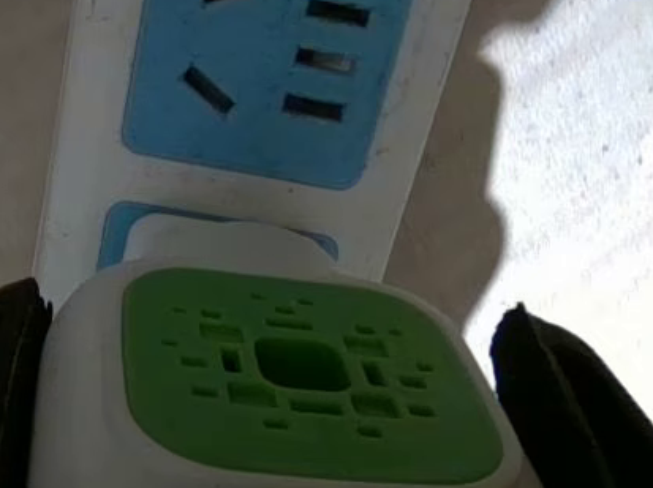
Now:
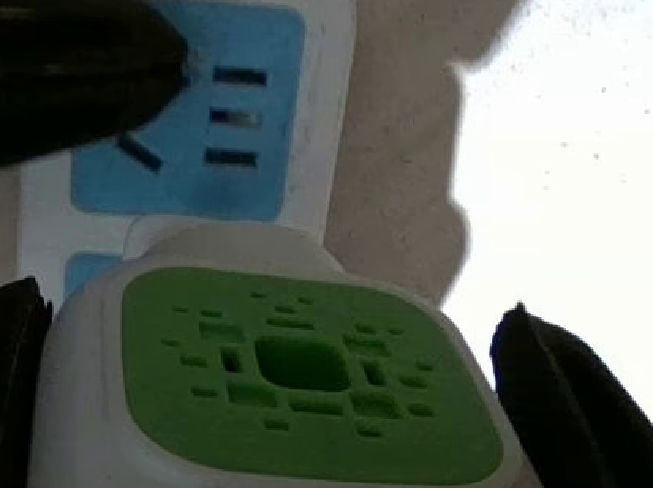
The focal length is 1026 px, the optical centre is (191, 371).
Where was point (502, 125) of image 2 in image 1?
[541, 124]
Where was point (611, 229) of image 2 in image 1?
[652, 239]
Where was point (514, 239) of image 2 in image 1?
[555, 241]
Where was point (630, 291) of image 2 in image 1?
out of view
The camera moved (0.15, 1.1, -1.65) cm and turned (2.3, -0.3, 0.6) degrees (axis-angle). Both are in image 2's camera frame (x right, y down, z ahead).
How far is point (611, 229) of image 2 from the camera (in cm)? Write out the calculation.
Same point in image 1: (652, 239)
Lens distortion: small
With the camera's turn undone = (652, 239) rotated by (-2.3, 0.3, -0.6) degrees = (655, 276)
Shift in y = 276 − 229 = 47 px
Pixels from centre = 276 − 371 = -95 px
Depth = (focal length × move down − pixels from centre × move ahead) / shift = (1026 × 1.1 − (-95) × (-1.65)) / 47 = (1128.6 − 156.75) / 47 = 971.85 / 47 = 20.7 cm
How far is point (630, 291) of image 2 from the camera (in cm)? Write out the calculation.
Same point in image 1: out of view, so can't triangulate
Estimated depth ≈ 21.3 cm
